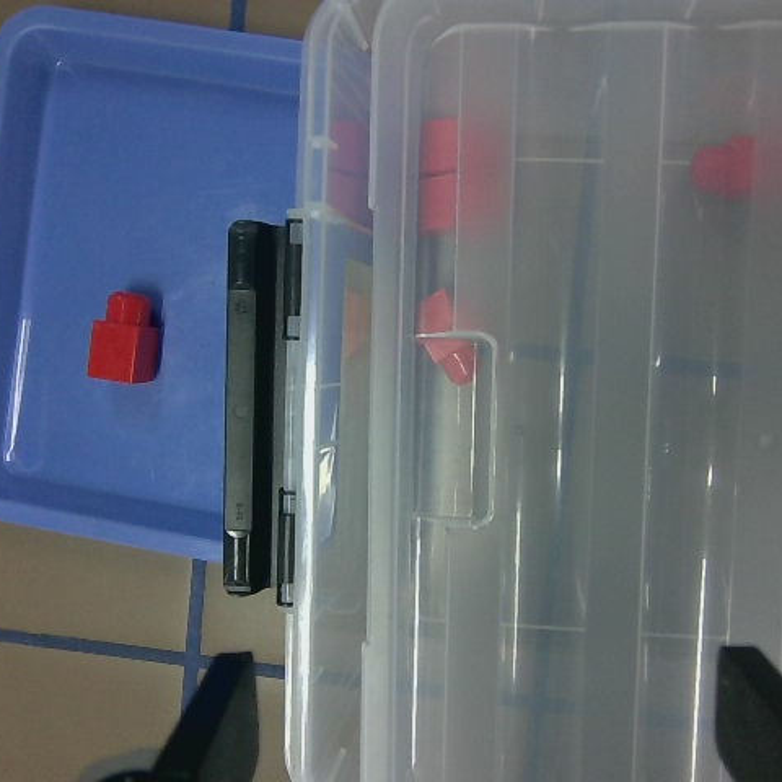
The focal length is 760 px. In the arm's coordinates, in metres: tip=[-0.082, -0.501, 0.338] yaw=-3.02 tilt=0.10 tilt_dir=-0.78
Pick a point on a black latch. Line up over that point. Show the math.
Black latch: at (250, 408)
Going straight down, the gripper lands at: (479, 464)
Offset right in the picture ~ -0.106 m
Offset up in the picture ~ 0.046 m
Picture right, in the arm's axes = (cos(yaw), sin(yaw)) = (cos(-3.02), sin(-3.02)) = (-0.993, -0.121)
Picture up, in the arm's axes = (-sin(yaw), cos(yaw)) = (0.121, -0.993)
Move = offset right * picture right + offset up * picture up = -0.106 * (-0.993, -0.121) + 0.046 * (0.121, -0.993) = (0.111, -0.033) m
New position = tip + move = (-0.082, -0.501) + (0.111, -0.033) = (0.029, -0.534) m
Length of the move = sqrt(0.111**2 + (-0.033)**2) = 0.116 m
Already lined up (within 0.02 m)? 0.116 >= 0.02, so no
